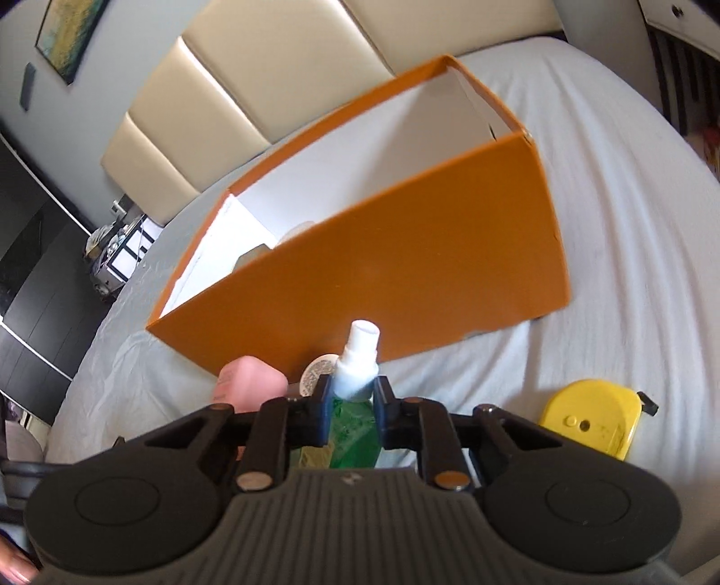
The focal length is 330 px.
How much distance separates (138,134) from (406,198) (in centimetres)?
139.8

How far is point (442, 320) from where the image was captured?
199mm

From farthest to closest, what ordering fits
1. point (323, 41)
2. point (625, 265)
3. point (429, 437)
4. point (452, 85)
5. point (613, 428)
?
point (323, 41) → point (452, 85) → point (625, 265) → point (613, 428) → point (429, 437)

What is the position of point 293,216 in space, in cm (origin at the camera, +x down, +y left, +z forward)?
(-10.6, 7.7, 39.9)

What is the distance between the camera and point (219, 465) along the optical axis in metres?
0.072

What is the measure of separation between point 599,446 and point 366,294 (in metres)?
0.144

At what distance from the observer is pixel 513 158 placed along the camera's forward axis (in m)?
0.116

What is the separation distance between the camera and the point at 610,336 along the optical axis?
153mm

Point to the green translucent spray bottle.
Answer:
(352, 421)

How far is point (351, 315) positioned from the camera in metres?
0.201

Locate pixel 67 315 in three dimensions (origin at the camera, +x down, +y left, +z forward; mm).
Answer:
(77, 1850, 1578)

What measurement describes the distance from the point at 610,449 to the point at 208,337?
261 millimetres

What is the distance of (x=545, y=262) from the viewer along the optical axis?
0.519 feet

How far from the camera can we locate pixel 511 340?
192 millimetres

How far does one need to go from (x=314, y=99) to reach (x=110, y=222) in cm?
170.1

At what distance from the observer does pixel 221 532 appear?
0.134 ft

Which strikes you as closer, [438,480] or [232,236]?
[438,480]
